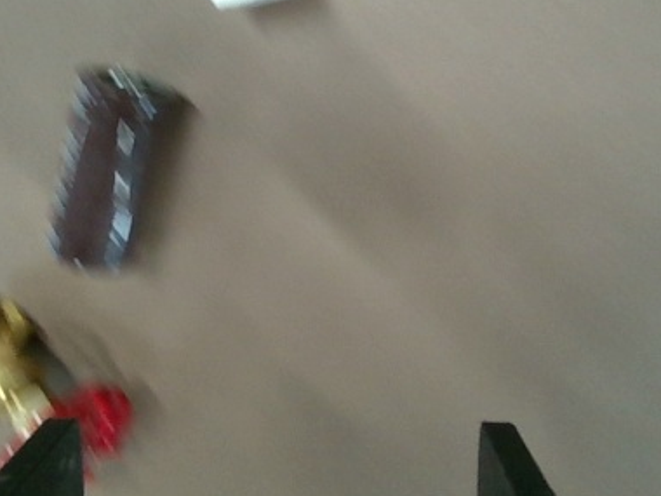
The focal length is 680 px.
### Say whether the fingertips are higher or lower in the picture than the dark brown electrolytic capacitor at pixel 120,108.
lower

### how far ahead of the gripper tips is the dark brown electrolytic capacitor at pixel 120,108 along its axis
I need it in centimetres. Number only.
5.5

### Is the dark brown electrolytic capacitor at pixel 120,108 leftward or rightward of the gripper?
left

